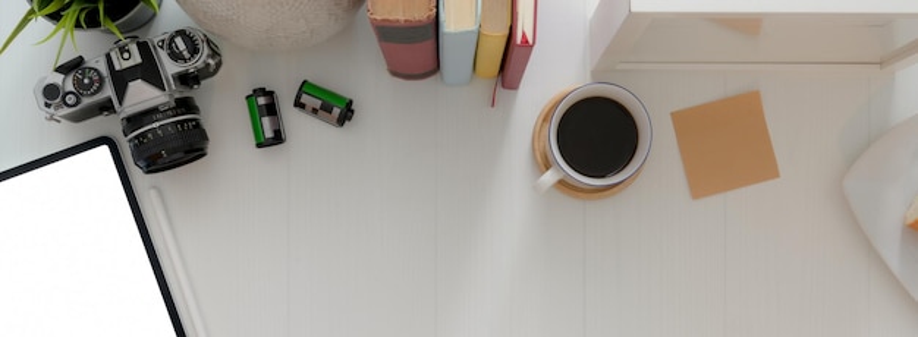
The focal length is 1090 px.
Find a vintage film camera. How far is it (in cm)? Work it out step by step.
Location: (140, 94)
Endpoints: (35, 88), (194, 100)
Apparent span = sqrt((194 - 35)**2 + (100 - 88)**2) = 159 px
True span ~ 12.4 cm
Distance = focal length * true span / apparent span = 1090 * 12.4 / 159 = 85.0 cm
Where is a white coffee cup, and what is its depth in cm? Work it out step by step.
Location: (597, 138)
Endpoints: (543, 191), (637, 97)
Apparent span = sqrt((637 - 543)**2 + (191 - 97)**2) = 133 px
True span ~ 10.5 cm
Distance = focal length * true span / apparent span = 1090 * 10.5 / 133 = 86.1 cm
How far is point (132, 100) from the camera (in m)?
0.85
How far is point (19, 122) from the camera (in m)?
0.92
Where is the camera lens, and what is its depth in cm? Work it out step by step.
Location: (166, 136)
Endpoints: (129, 147), (203, 126)
Apparent span = sqrt((203 - 129)**2 + (147 - 126)**2) = 77 px
True span ~ 5.9 cm
Distance = focal length * true span / apparent span = 1090 * 5.9 / 77 = 83.5 cm
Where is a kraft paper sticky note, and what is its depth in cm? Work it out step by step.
Location: (725, 144)
Endpoints: (685, 170), (764, 119)
Apparent span = sqrt((764 - 685)**2 + (170 - 119)**2) = 94 px
True span ~ 7.9 cm
Distance = focal length * true span / apparent span = 1090 * 7.9 / 94 = 91.6 cm
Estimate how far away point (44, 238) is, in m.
0.89
